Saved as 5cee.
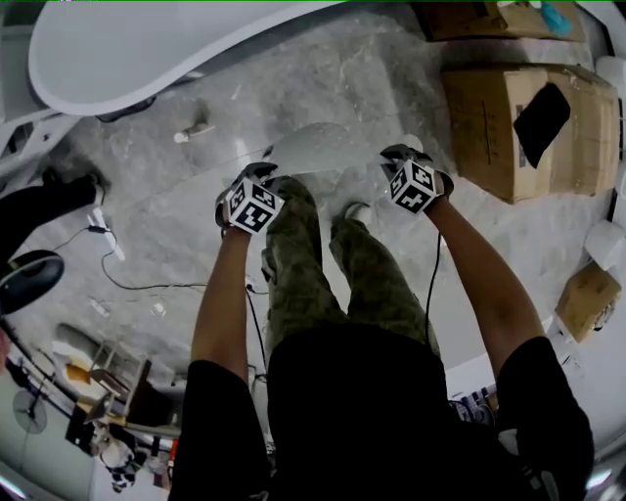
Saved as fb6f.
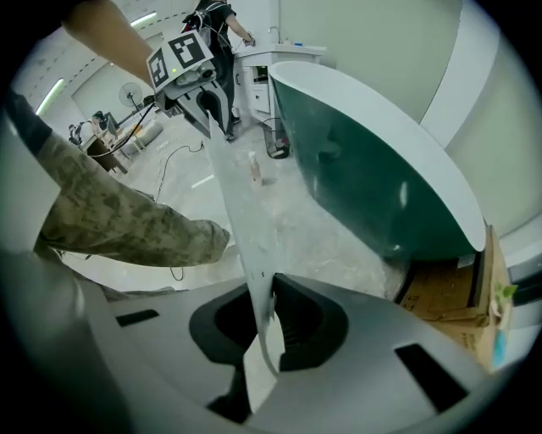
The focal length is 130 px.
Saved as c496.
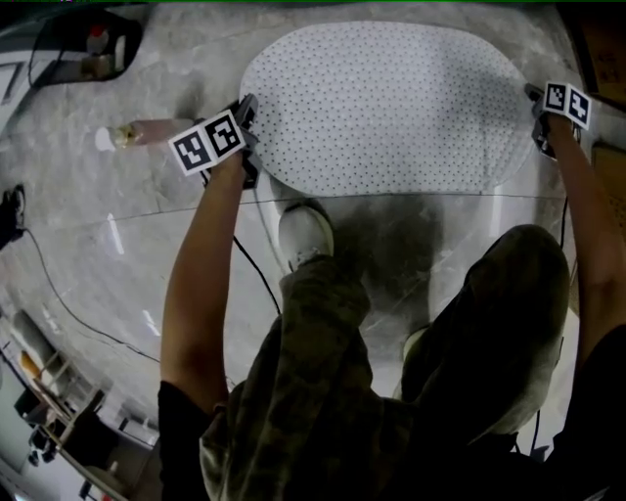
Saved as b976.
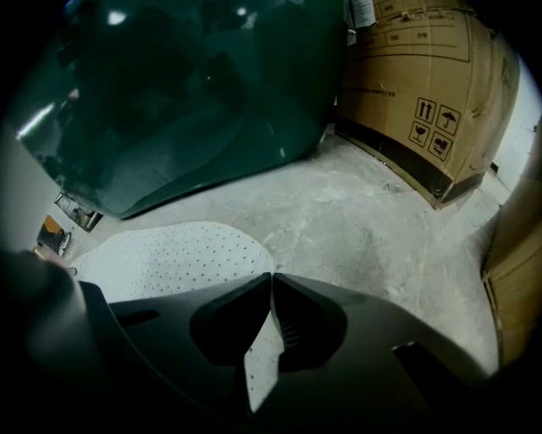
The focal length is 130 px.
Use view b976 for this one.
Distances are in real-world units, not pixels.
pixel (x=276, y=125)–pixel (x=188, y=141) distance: 175 millimetres
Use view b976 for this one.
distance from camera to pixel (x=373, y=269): 131 millimetres
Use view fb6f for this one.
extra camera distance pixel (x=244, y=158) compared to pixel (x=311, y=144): 585 millimetres
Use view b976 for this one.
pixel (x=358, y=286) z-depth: 123 millimetres
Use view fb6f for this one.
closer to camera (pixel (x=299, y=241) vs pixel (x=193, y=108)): Pixel (x=193, y=108)
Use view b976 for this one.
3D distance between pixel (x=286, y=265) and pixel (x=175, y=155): 287 millimetres
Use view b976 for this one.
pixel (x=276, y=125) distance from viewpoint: 231 millimetres
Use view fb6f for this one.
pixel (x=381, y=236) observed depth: 522 millimetres
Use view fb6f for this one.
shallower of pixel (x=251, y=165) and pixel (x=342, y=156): Pixel (x=342, y=156)
